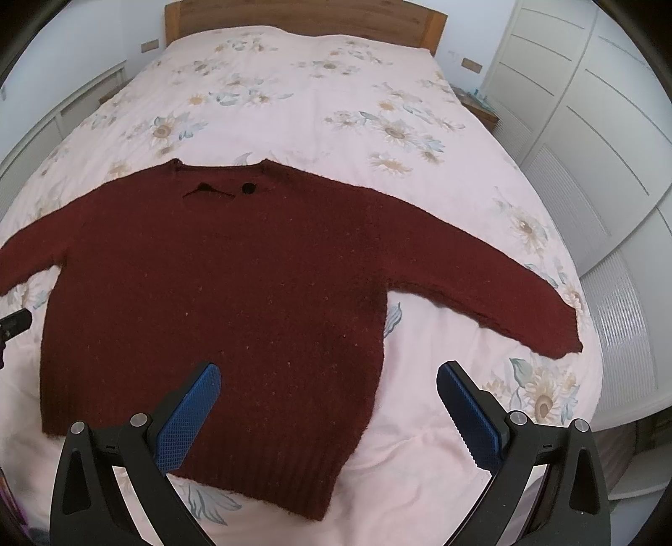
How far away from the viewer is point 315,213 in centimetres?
34.1

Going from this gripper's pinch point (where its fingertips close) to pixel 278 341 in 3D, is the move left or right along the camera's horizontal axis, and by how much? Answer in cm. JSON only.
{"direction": "left", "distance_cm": 5.6}

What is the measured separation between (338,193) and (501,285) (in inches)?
11.30

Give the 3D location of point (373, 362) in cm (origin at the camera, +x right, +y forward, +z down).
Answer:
(4.3, 26.0, 7.8)

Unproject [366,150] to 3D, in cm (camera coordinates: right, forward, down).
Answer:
(6.9, 45.9, -27.0)

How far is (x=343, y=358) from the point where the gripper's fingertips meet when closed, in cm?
13.7

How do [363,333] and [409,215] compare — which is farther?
[409,215]

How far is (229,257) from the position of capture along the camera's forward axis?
298mm

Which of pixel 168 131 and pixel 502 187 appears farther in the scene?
pixel 502 187

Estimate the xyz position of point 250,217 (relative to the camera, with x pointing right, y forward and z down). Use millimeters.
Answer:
(-110, 329, -95)

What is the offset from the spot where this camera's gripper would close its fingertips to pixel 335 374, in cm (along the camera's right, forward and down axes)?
(0.3, 12.4, 5.2)

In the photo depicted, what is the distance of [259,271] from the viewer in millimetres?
296

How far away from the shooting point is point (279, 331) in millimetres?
267

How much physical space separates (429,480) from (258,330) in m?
0.251

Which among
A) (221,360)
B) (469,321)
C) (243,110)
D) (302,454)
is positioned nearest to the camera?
(302,454)

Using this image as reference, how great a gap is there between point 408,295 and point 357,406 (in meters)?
0.151

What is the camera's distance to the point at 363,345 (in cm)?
26.8

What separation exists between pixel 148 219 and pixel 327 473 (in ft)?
1.312

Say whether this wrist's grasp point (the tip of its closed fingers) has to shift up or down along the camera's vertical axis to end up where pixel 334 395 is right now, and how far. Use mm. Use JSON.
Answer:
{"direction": "down", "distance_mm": 71}

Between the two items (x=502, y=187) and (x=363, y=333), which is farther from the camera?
(x=502, y=187)

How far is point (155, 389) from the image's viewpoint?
21.1cm

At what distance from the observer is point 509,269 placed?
0.364m

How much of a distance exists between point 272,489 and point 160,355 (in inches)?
7.13

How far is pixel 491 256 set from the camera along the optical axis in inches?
14.43

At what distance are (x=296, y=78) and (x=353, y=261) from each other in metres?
0.785

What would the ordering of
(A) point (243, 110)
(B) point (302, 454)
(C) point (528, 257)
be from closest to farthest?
(B) point (302, 454) → (C) point (528, 257) → (A) point (243, 110)

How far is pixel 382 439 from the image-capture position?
23.3cm
